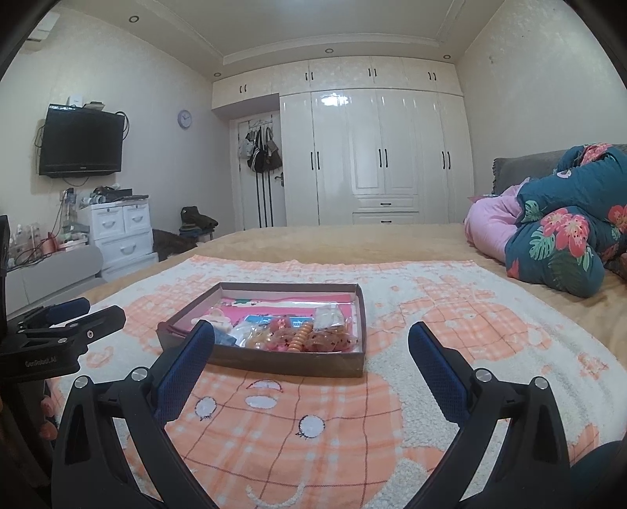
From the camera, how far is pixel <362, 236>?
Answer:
About 1.243 m.
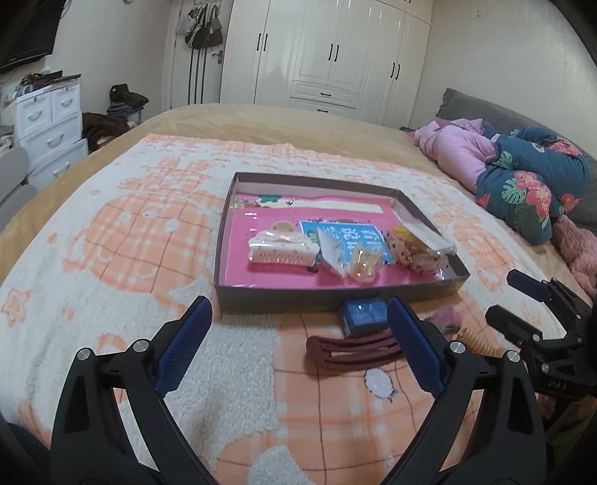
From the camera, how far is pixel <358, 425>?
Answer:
About 0.124 m.
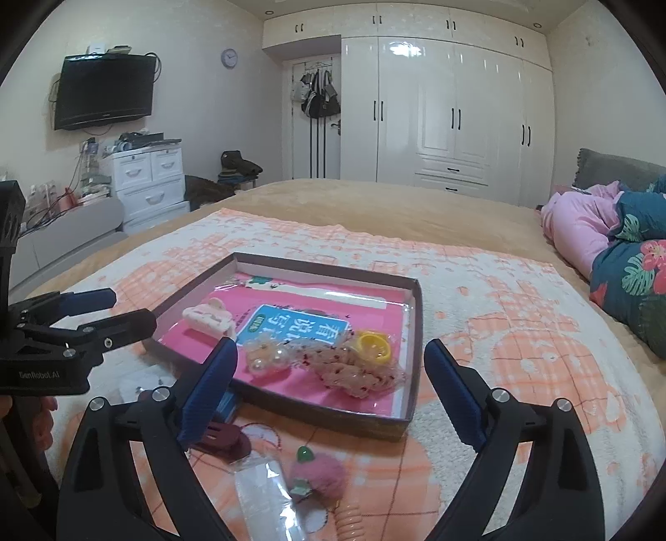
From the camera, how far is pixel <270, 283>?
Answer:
About 0.393 m.
